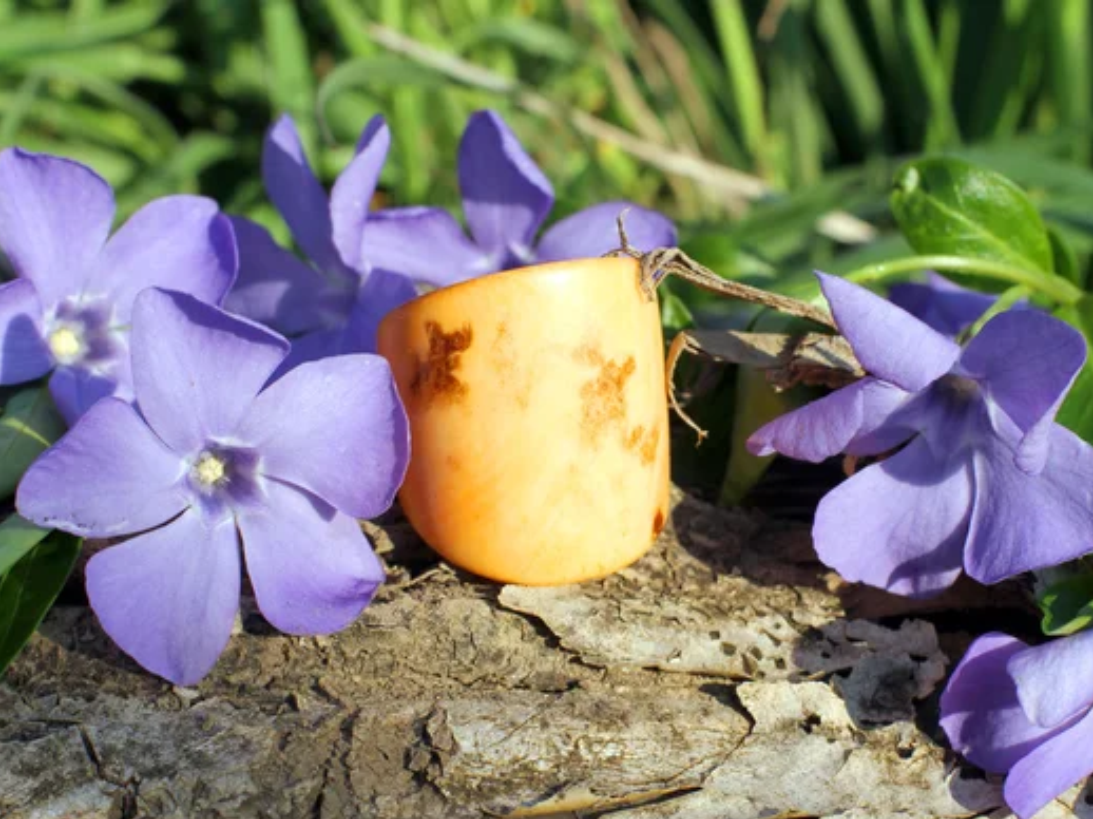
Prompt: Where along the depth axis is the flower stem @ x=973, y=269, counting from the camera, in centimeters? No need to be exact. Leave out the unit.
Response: 17

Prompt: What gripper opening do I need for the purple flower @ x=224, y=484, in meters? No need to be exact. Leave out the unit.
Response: 0.03

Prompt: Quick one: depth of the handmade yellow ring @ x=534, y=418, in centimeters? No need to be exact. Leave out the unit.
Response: 15

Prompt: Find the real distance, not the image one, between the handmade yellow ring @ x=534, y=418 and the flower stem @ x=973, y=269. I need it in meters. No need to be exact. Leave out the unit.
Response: 0.04

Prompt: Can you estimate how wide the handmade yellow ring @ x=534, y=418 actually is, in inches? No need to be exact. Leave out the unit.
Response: 1

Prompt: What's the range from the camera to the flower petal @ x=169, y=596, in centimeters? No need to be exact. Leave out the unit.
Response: 14

